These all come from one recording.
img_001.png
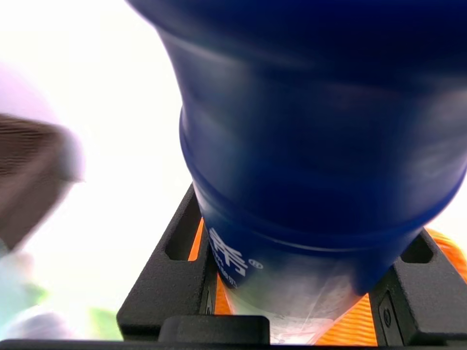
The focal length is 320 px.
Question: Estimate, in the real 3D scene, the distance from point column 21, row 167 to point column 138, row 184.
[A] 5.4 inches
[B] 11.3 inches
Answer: A

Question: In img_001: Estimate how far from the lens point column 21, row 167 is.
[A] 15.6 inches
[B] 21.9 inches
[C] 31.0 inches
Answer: A

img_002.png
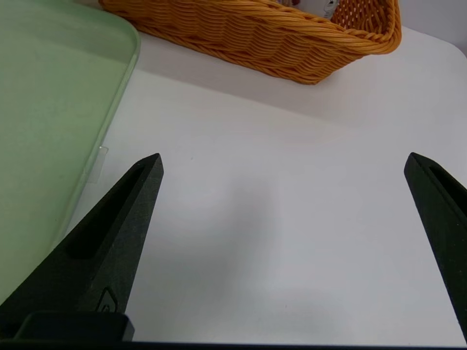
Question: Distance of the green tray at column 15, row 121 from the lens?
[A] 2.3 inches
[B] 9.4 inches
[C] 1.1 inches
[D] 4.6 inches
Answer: B

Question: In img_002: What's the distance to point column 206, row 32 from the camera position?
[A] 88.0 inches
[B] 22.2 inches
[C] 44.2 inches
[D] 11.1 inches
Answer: D

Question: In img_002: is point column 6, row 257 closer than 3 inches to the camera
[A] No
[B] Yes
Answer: A

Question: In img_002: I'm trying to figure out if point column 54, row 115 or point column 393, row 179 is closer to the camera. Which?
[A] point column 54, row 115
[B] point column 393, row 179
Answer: A

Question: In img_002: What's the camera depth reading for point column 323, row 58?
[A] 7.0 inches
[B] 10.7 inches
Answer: B

